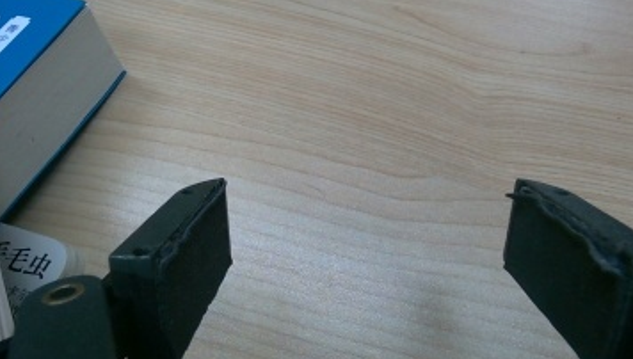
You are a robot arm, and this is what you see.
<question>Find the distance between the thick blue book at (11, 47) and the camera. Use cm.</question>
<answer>13.8 cm.</answer>
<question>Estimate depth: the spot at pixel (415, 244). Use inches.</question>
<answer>5.6 in.</answer>
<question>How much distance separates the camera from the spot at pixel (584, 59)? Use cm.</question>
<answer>17.7 cm.</answer>
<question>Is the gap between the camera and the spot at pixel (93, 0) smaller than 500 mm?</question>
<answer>Yes.</answer>
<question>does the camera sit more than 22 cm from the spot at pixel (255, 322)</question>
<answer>No.</answer>
